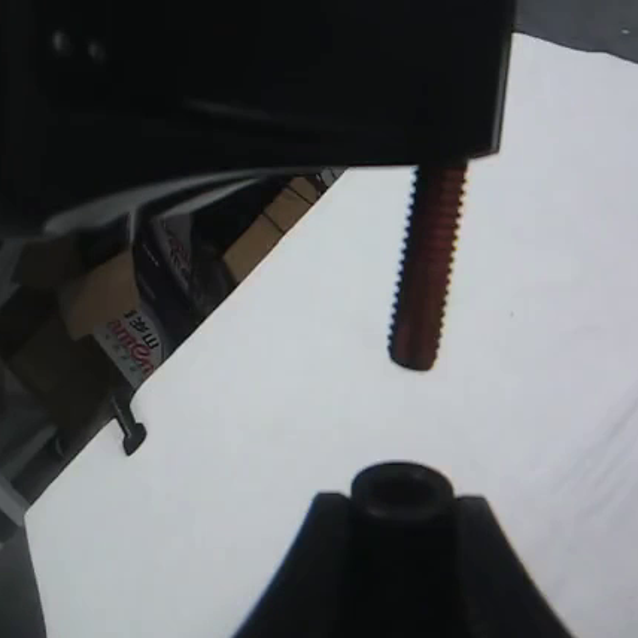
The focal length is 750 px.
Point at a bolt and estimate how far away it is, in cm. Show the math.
Position in the image: (422, 282)
Edges: (410, 369), (442, 167)
Size in pixels = sqrt((442 - 410)^2 + (369 - 167)^2) = 205 px
Physical size ≈ 3.2 cm
Depth = focal length * physical size / size in pixels = 750 * 3.2 / 205 = 11.7 cm
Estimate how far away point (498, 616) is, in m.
0.09
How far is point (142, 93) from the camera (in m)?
0.09
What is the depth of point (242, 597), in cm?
39.5
